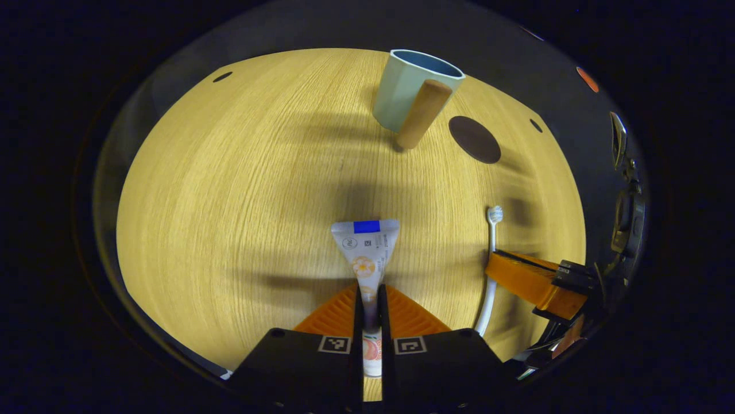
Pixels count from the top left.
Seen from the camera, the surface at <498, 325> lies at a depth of 16 cm.
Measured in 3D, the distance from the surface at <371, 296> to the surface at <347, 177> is 13 cm.
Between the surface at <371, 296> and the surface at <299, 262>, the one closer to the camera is the surface at <371, 296>.
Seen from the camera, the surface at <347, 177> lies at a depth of 18 cm.
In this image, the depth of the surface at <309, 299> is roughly 15 cm.
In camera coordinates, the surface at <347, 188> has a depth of 18 cm.
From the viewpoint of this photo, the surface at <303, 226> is 16 cm away.
